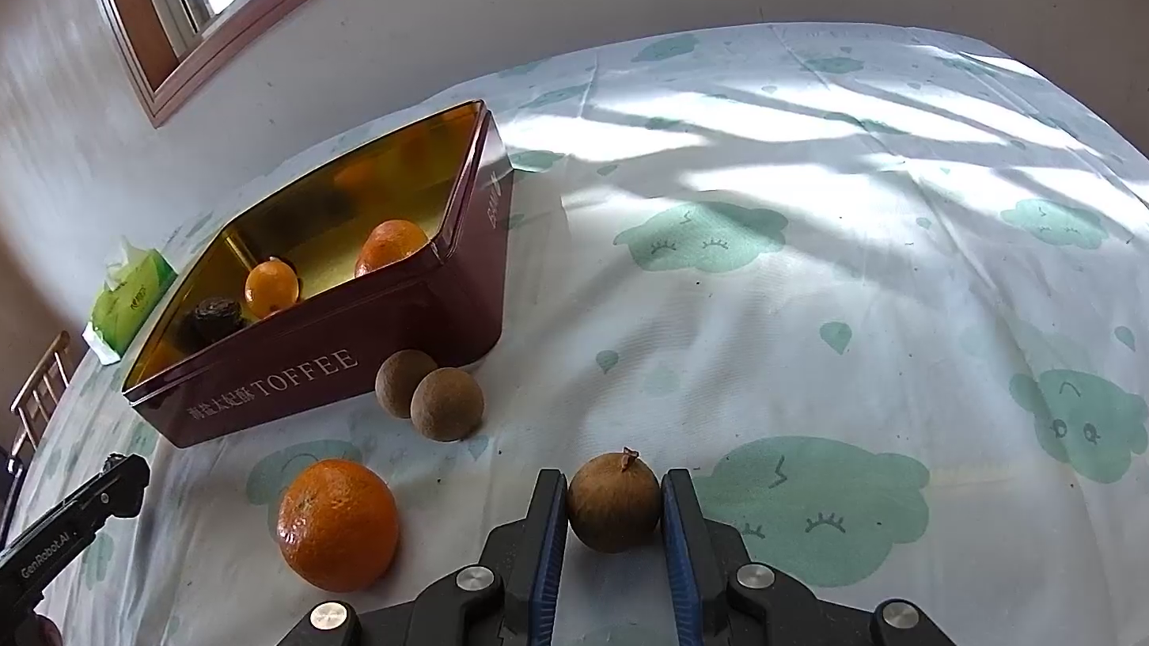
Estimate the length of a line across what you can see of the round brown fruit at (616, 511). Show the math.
Actual size: about 2.5 cm
Edges: (602, 453), (626, 550)
Size in pixels = sqrt((626 - 602)^2 + (550 - 453)^2) = 100 px
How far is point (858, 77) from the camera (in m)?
0.29
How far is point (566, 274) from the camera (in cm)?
20.1
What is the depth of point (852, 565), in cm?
10.3
